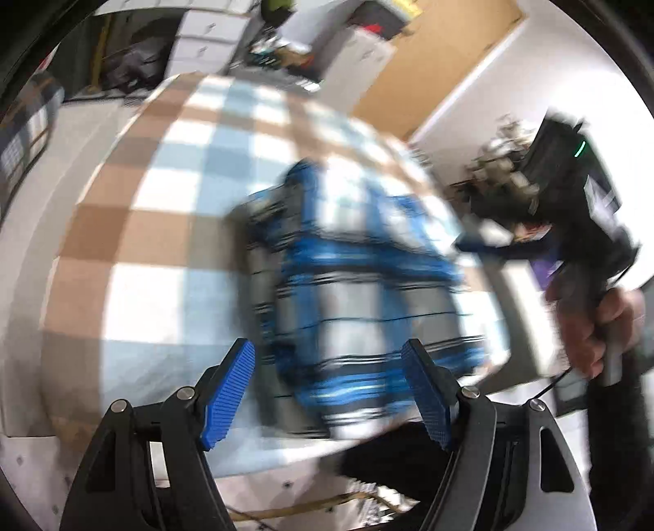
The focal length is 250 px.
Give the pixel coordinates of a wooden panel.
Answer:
(429,61)

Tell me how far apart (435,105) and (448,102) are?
5.17 inches

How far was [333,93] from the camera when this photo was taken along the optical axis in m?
1.220

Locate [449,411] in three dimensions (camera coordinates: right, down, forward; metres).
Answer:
(0.039, 0.043, 0.065)

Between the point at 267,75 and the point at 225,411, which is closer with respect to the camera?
the point at 225,411

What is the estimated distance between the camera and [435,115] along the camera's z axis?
183.2 centimetres

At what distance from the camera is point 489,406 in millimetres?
61

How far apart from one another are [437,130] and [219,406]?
2.495 meters

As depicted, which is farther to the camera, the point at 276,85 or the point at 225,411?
the point at 276,85

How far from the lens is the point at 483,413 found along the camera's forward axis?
5.9cm

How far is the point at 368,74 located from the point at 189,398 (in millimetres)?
1669

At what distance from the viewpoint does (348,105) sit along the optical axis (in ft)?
4.300

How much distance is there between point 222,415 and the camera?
7.4 centimetres

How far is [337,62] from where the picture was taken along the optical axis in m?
1.034

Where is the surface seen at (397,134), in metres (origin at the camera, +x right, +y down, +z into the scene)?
(0.680, -1.374, 2.057)

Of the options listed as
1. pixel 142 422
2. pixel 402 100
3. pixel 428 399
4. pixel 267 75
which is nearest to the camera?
pixel 142 422

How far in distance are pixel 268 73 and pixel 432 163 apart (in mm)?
1616

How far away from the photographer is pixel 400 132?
2.024m
